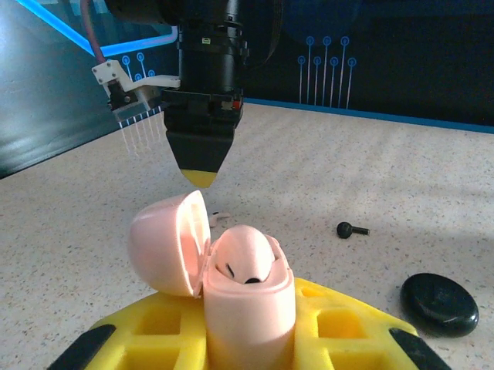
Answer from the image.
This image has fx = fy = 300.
**Suppose a light puff of air blows the earbud seen at 244,252 slightly toward the camera's left. Do the earbud seen at 244,252 and the black puck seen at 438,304 end up closer together or further apart?**
Further apart

**If a claw at its widest opening fit the earbud seen at 244,252 with no room to spare, could it pick up the black puck?**
No

**Would the claim that the earbud seen at 244,252 is larger than the black puck be incorrect for the real objects?**
Yes

**Which way would you flick the black puck, right or left from the camera's view, to shrink its gap to the earbud seen at 244,252?**
Left

**If a cord tied at the lens exactly reached the black puck, would it be too short for the lid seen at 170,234?**
No

**Which is nearer to bumping into the bottom border of the picture: the lid or the black puck?**
The black puck

